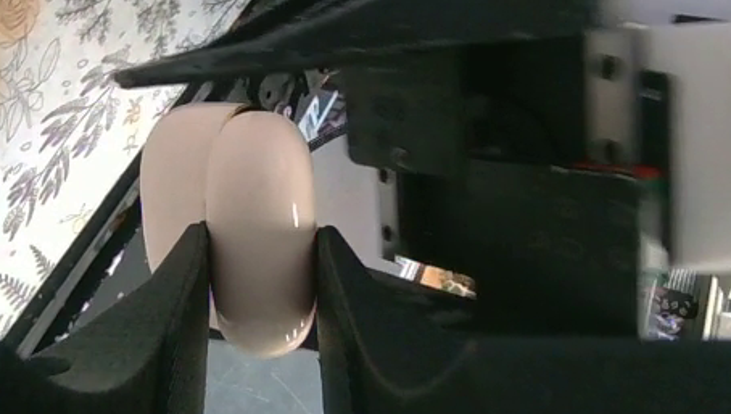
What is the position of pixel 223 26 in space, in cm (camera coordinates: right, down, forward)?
(-8.6, -10.9, 40.5)

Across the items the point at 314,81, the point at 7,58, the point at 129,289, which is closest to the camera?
the point at 7,58

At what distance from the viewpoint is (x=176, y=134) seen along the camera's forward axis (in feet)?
0.490

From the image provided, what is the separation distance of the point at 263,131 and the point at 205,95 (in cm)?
28.5

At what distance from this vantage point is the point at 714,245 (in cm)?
16.5

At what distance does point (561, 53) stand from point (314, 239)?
7.8cm

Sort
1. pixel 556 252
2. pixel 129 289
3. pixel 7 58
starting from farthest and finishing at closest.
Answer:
pixel 129 289
pixel 7 58
pixel 556 252

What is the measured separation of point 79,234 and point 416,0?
0.241 metres

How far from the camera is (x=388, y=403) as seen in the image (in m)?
0.062

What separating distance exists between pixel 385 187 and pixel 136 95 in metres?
0.179

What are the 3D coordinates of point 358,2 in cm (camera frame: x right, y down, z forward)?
(-0.2, -5.0, 16.5)

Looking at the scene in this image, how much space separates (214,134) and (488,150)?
0.269 ft

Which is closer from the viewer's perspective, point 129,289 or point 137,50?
point 137,50

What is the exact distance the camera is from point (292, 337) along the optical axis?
146 millimetres

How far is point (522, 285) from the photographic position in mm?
195

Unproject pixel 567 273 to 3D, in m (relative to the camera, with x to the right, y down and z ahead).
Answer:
(0.050, 0.016, 0.183)

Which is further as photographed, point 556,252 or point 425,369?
point 556,252

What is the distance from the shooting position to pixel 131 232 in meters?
0.375

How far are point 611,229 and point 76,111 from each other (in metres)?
0.243

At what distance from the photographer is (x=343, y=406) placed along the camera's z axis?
0.310ft

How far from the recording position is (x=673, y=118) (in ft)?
0.532

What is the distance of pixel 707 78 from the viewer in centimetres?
16.0
